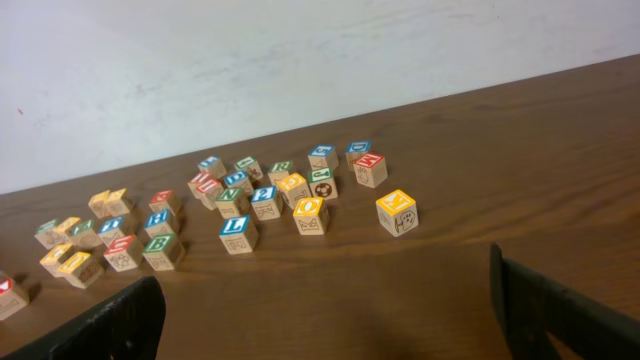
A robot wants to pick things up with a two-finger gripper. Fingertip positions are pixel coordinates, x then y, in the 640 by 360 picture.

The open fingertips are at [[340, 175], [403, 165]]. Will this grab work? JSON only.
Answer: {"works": true}

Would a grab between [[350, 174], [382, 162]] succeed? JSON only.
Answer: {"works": true}

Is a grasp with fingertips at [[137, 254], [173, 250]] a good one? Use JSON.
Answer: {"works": false, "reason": "finger_hits_object"}

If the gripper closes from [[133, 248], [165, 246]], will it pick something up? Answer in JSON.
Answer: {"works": false, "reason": "finger_hits_object"}

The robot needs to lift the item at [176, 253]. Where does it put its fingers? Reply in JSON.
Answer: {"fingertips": [[145, 264], [184, 259]]}

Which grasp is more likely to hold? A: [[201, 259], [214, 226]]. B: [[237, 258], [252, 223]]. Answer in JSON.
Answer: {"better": "B", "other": "misses"}

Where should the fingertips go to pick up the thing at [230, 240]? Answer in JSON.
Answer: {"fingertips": [[223, 254], [257, 225]]}

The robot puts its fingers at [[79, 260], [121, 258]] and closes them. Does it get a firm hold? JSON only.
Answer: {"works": false, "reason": "slips"}

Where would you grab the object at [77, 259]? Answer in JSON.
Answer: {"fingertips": [[59, 299], [111, 254]]}

